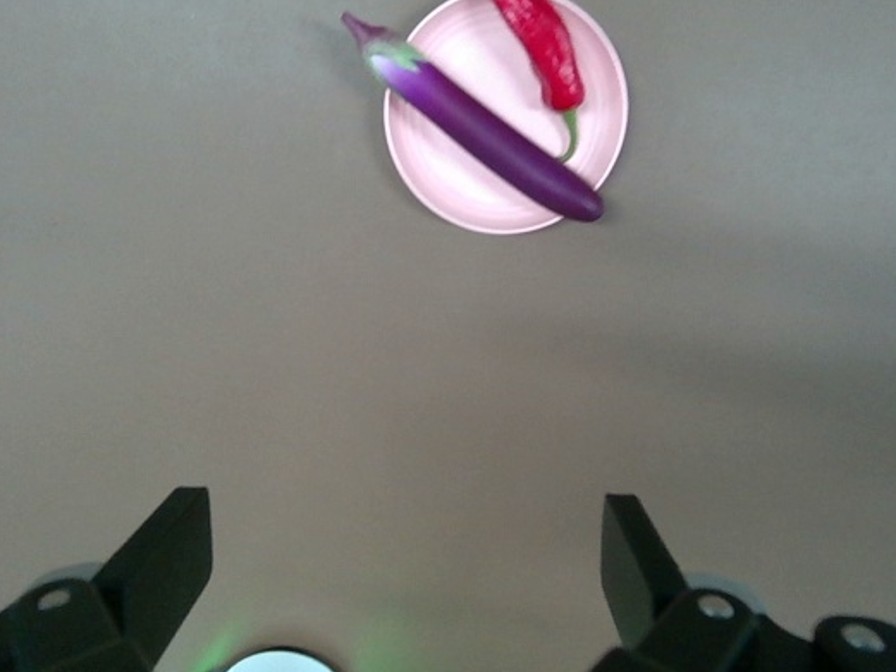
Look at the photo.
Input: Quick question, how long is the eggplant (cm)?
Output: roughly 24.6 centimeters
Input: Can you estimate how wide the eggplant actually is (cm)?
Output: roughly 3.5 centimeters
